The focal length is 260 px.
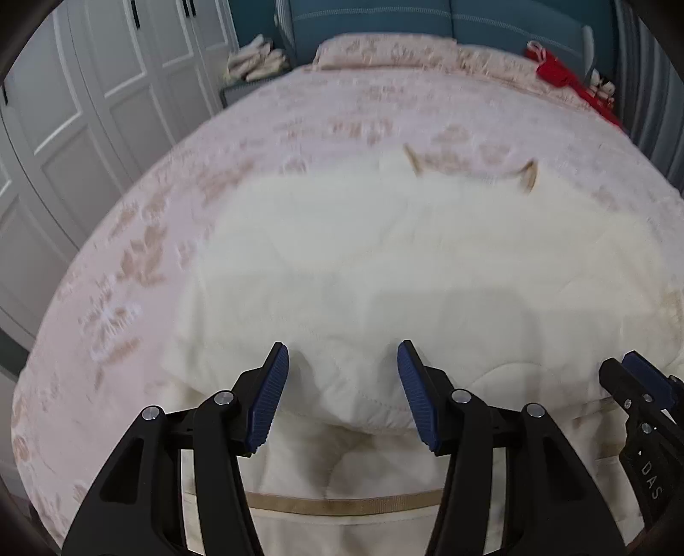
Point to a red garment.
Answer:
(556, 69)

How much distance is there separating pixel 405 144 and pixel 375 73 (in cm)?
70.9

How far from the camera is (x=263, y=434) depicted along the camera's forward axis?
0.073 meters

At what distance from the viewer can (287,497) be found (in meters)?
0.104

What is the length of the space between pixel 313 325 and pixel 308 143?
1.150 ft

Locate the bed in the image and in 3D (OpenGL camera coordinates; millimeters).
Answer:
(299, 111), at (-96, 381, -513)

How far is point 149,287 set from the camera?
0.770ft

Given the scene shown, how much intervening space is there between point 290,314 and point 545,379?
15.1 cm

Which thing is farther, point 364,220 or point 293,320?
point 364,220

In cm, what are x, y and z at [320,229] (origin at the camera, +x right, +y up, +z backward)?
(-1.4, 3.3, -17.6)

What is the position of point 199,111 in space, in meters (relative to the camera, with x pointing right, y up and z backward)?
(-0.842, 0.984, -1.164)

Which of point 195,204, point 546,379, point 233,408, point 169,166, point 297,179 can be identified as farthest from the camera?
point 169,166

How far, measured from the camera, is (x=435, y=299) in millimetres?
138

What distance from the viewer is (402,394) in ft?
0.386

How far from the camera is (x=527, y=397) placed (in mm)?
103

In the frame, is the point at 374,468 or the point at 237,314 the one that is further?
the point at 237,314

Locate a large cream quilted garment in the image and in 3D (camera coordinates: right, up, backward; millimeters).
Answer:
(364, 257), at (13, 13, -159)

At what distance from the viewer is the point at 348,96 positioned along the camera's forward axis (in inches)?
22.13

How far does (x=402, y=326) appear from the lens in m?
0.134

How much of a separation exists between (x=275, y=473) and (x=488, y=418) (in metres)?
0.116
